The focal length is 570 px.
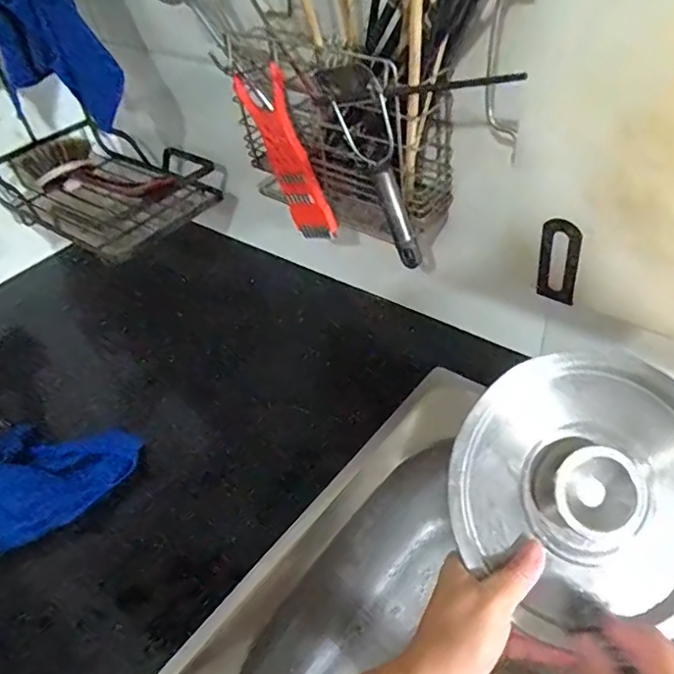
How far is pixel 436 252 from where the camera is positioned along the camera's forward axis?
56.8 centimetres

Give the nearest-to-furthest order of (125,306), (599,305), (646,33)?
(646,33) < (599,305) < (125,306)

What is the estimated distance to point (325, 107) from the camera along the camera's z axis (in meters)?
0.483

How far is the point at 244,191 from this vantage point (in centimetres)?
73.1

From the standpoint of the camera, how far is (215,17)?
0.530 meters

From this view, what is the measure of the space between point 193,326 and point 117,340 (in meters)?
0.099

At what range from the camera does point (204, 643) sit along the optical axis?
406 millimetres

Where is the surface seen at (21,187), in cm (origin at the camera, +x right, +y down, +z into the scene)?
(-37.9, -17.9, 74.5)

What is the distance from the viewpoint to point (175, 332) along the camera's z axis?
0.821m

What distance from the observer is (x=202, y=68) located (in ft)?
2.408

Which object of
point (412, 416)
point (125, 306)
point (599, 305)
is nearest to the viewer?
point (599, 305)

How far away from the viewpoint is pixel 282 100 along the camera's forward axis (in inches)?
18.96

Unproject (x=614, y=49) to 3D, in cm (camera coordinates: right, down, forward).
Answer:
(16.8, -17.2, 33.4)

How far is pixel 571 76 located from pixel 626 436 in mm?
242

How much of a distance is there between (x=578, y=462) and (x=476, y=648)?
0.445ft

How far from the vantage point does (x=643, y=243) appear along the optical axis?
363 mm

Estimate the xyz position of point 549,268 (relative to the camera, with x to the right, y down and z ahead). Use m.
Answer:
(0.162, -0.052, 0.418)

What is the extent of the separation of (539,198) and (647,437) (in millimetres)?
187

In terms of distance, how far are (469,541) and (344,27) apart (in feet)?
1.231

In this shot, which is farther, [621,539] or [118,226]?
[118,226]

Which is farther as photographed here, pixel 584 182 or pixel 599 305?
pixel 599 305

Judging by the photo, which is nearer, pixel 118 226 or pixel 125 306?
pixel 118 226

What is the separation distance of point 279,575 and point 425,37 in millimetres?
402
